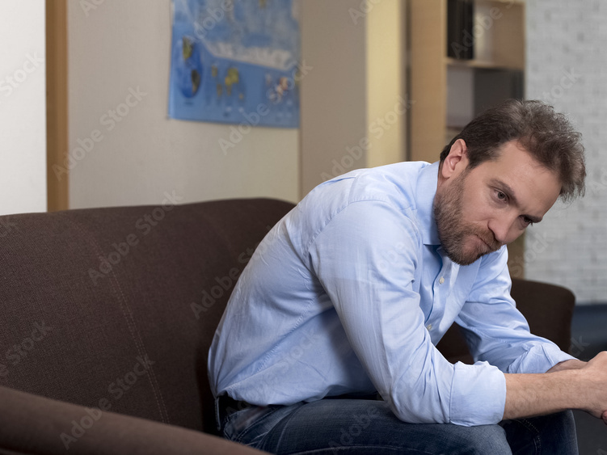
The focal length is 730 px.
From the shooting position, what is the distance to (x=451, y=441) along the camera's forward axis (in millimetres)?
1172

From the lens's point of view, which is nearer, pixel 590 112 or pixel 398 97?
pixel 398 97

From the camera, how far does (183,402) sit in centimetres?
154

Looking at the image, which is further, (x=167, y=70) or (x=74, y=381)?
(x=167, y=70)

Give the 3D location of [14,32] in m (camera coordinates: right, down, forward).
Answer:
(-0.67, -0.45, 1.70)

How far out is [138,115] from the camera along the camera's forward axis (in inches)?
102

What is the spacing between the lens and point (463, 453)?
3.80 feet

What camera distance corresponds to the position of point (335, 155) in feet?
12.2

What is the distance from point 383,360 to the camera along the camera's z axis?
1199mm

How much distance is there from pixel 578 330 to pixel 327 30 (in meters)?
2.48

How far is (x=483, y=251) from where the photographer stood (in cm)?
137

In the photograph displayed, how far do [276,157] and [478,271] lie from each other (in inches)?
76.0

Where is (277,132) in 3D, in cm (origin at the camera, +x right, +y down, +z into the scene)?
(-12, -44, 338)

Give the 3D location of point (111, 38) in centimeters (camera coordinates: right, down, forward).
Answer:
(-65, -64, 248)

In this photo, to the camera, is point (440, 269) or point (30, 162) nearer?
point (440, 269)

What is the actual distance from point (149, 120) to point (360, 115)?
1413 millimetres

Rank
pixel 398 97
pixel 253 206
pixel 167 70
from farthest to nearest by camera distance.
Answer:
pixel 398 97 > pixel 167 70 > pixel 253 206

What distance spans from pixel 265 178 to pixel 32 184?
5.26 ft

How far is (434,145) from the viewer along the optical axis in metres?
4.07

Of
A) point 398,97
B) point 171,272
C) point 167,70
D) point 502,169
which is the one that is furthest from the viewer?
point 398,97

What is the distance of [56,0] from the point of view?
229 cm

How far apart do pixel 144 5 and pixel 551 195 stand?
178 cm

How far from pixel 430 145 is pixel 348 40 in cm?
79
